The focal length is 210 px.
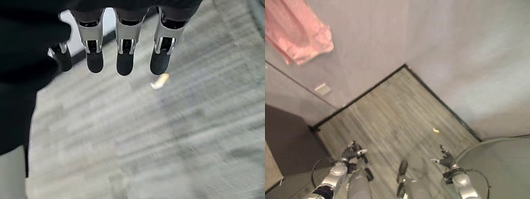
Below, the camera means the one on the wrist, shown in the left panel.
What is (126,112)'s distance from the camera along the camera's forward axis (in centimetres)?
74.6

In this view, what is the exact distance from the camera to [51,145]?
85.3 cm

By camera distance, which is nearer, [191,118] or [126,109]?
[191,118]

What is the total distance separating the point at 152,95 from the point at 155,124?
0.10 m

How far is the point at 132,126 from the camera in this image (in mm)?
718

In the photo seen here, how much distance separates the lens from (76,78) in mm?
905

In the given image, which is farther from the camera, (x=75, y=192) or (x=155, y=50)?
(x=75, y=192)

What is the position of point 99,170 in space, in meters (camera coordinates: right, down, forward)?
(-0.114, 0.248, 0.718)

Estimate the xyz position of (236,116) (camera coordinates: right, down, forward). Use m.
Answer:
(0.276, 0.049, 0.604)

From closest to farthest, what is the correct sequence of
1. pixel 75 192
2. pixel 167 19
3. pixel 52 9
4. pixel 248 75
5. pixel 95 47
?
1. pixel 52 9
2. pixel 167 19
3. pixel 95 47
4. pixel 248 75
5. pixel 75 192

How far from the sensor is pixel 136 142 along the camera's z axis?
0.69 m

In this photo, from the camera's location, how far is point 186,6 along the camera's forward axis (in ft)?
0.34

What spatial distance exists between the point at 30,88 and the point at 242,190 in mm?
609

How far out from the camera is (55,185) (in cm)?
78.2

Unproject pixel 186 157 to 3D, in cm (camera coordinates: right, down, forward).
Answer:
(15.3, 16.7, 61.8)

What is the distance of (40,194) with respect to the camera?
2.621ft

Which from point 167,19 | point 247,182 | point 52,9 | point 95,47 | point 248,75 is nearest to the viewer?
point 52,9

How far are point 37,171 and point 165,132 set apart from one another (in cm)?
57.1

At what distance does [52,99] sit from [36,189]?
1.287 feet

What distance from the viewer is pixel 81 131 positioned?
31.62 inches

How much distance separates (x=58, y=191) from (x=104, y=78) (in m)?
0.48

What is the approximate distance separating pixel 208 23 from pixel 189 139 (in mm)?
373

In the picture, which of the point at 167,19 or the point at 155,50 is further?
the point at 155,50
